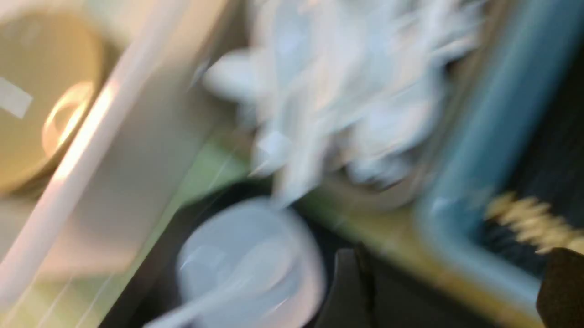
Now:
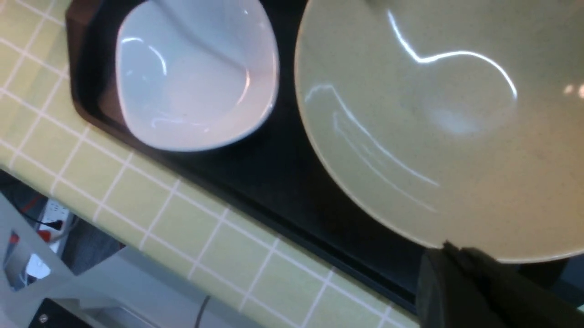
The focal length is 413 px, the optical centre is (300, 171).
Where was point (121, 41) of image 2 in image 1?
out of view
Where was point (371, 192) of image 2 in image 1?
out of view
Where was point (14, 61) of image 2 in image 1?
out of view
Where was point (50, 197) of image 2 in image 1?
out of view
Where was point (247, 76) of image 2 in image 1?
out of view
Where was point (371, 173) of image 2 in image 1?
out of view
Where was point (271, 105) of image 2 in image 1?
out of view
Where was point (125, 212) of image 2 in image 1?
out of view
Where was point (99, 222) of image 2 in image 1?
out of view
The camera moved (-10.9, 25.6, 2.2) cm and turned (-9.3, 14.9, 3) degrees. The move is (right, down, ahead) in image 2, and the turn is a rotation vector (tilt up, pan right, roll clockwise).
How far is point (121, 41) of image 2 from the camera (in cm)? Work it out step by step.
Match in image 1: out of view, so can't triangulate
Estimated depth ≈ 33.4 cm
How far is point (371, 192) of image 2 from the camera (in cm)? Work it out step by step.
Match in image 1: out of view, so can't triangulate
Estimated depth ≈ 26.1 cm
